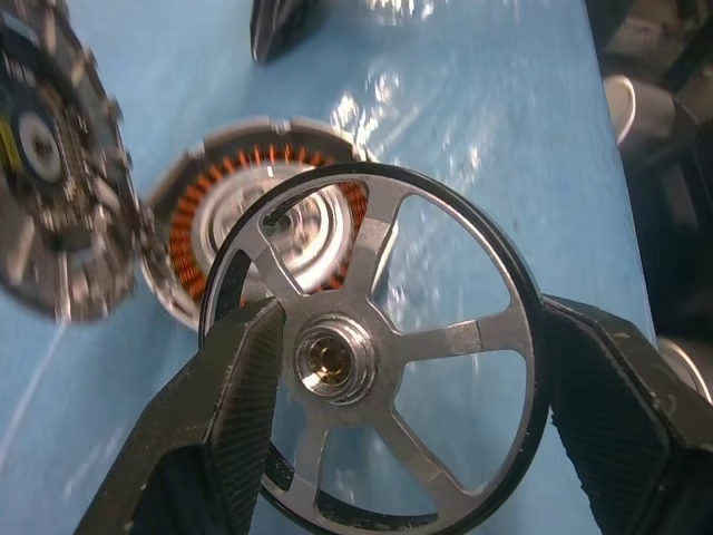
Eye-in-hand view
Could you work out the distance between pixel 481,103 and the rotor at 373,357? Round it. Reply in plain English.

They're about 19 centimeters apart.

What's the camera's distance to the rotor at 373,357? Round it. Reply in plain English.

Approximately 10 centimeters.

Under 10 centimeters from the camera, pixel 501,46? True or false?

false

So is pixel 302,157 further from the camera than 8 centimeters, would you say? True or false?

true

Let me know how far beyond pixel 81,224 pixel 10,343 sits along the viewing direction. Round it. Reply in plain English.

It's 5 centimeters farther away.

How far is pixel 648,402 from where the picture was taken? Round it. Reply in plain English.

Depth: 6 centimeters.

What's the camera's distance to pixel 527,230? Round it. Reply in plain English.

Looks like 20 centimeters.

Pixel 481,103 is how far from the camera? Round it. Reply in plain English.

Close to 23 centimeters.

